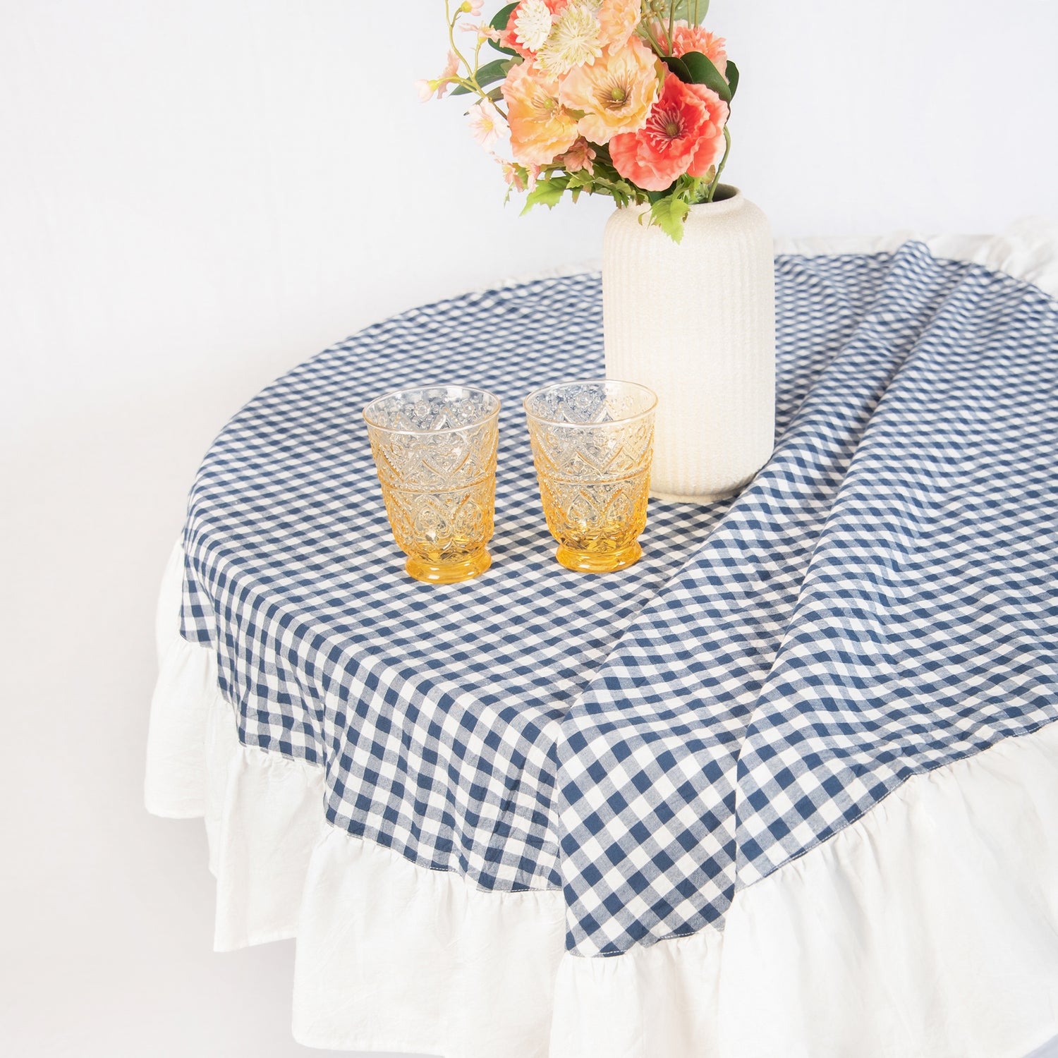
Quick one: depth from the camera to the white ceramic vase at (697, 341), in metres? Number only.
1.031
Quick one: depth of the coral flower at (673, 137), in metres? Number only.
0.949
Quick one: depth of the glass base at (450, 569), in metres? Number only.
1.008
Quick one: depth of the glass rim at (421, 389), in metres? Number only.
1.065
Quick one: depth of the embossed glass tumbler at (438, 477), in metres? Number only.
0.981
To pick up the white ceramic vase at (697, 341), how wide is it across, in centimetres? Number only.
10.1
